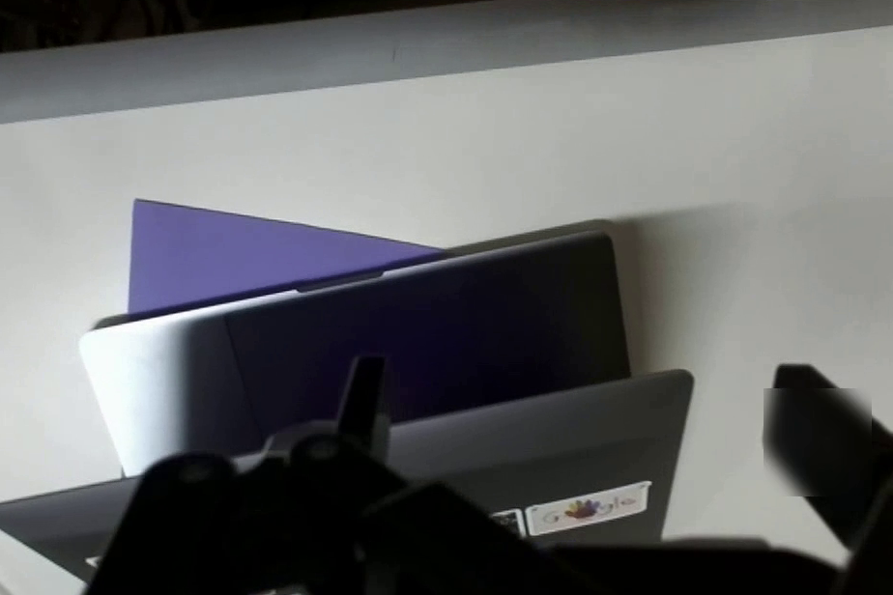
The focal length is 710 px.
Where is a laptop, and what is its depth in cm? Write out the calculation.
Position in the image: (491, 325)
Endpoints: (99, 404), (619, 301)
Apparent span = √((619 - 99)² + (404 - 301)²) = 530 px
Physical span ≈ 30.4 cm
Distance from the camera = focal length × physical span / apparent span = 710 × 30.4 / 530 = 40.7 cm
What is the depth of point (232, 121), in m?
0.375
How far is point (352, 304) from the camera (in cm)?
39.7
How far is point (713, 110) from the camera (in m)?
0.385
